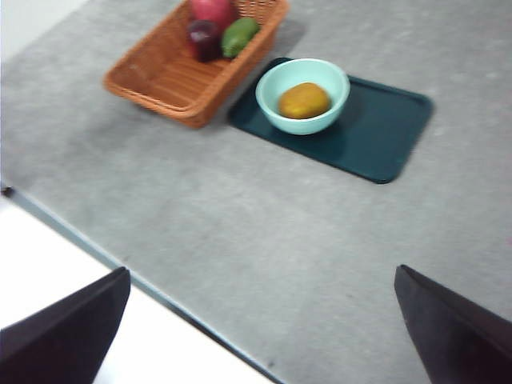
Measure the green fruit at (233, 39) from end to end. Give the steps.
Physical span ≈ 7.5 cm
Edges: (222, 51), (254, 19)
Span in the image = √((254 - 222)² + (51 - 19)²) = 45 px
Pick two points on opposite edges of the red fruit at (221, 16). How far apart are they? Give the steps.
Physical span ≈ 7.5 cm
Edges: (194, 16), (237, 16)
Span in the image = 237 - 194 = 43 px
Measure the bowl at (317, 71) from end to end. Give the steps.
Physical span ≈ 12.1 cm
Edges: (256, 96), (347, 96)
Span in the image = 347 - 256 = 91 px
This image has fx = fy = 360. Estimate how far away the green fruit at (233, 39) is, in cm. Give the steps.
Depth = focal length × physical span / span in the image = 360 × 7.5 / 45 = 60.0 cm
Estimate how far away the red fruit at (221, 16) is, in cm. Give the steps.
Depth = focal length × physical span / span in the image = 360 × 7.5 / 43 = 62.8 cm
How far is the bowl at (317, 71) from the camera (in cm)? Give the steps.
Depth = focal length × physical span / span in the image = 360 × 12.1 / 91 = 47.9 cm
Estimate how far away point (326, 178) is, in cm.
47.4
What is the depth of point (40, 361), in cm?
8.1
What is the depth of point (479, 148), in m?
0.467
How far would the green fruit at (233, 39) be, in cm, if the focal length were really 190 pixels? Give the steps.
Depth = focal length × physical span / span in the image = 190 × 7.5 / 45 = 31.7 cm
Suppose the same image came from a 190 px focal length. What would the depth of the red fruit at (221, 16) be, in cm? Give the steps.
Depth = focal length × physical span / span in the image = 190 × 7.5 / 43 = 33.1 cm
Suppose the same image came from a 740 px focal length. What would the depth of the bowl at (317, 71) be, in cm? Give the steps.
Depth = focal length × physical span / span in the image = 740 × 12.1 / 91 = 98.4 cm
